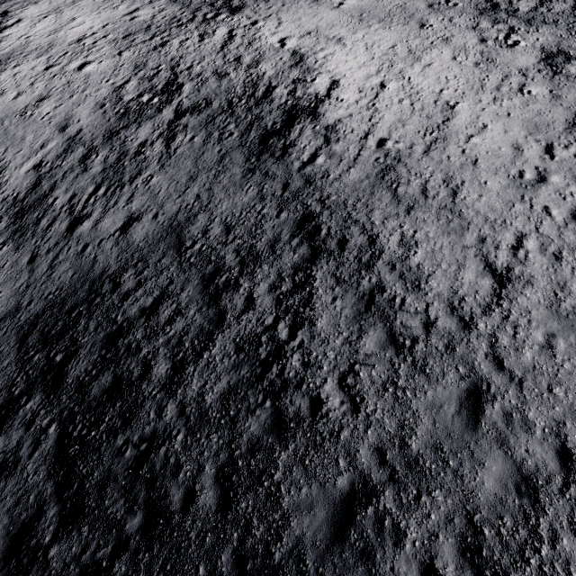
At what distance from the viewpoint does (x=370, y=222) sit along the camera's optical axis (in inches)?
438

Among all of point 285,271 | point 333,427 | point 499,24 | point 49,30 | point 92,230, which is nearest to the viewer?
point 333,427

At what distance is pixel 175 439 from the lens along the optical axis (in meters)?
8.48

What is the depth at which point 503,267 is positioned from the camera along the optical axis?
9.45 meters

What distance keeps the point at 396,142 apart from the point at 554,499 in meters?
13.5

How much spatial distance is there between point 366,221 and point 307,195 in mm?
2877

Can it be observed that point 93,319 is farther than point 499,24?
No

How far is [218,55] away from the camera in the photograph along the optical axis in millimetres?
20703

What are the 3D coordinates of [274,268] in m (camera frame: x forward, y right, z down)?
(10.77, -0.49, -0.72)

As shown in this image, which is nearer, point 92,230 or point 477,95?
point 92,230

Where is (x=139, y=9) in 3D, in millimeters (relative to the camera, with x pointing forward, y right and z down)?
(28359, -14667, -27429)

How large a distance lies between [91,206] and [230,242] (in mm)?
8183

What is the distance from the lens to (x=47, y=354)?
10906 millimetres

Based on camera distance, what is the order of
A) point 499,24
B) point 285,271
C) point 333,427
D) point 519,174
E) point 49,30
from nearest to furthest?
point 333,427, point 285,271, point 519,174, point 499,24, point 49,30

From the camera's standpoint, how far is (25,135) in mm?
18156

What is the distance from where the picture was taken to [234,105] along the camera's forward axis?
16.8 m

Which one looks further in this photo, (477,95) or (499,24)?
(499,24)

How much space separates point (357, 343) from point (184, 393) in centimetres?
568

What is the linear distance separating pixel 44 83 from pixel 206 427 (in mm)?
27691

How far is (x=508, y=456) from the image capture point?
22.6ft

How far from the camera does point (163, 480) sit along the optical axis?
316 inches

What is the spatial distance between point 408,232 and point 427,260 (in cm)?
138

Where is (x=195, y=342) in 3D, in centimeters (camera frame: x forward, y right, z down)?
(987, -316, 187)
